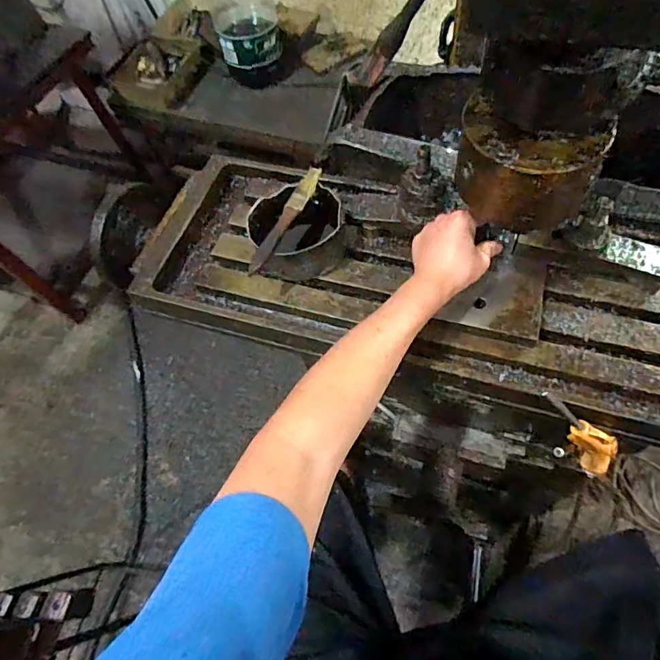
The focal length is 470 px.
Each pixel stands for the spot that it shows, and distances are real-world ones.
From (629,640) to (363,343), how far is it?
467 mm

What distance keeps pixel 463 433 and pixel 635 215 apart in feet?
1.120

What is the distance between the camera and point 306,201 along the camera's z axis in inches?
21.09

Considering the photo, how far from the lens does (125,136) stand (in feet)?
5.122

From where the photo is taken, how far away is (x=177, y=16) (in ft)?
4.954

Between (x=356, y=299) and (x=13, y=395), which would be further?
(x=13, y=395)

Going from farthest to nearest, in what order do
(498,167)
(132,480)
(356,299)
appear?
(132,480) → (356,299) → (498,167)

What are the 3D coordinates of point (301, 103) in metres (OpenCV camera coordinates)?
(-0.084, -0.701, 1.422)

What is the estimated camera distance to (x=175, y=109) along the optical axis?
139.6cm

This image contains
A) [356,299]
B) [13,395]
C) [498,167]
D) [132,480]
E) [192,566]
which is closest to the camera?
[192,566]

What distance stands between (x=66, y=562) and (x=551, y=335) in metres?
1.344

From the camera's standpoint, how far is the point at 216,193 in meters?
0.664

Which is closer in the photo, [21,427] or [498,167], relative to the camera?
[498,167]

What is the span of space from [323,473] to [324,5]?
1.692 meters

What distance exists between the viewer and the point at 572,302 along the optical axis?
1.740 feet

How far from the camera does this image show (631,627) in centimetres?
53.1

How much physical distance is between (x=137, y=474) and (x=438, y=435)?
105.5cm

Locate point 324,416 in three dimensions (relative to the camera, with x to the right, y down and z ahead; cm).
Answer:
(-0.3, 6.2, 35.6)

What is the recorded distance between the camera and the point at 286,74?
4.478 ft

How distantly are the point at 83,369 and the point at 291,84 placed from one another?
1090 millimetres

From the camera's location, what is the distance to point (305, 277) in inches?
21.79

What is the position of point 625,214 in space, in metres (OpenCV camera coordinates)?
(0.356, -0.140, 0.535)

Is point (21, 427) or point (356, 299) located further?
point (21, 427)
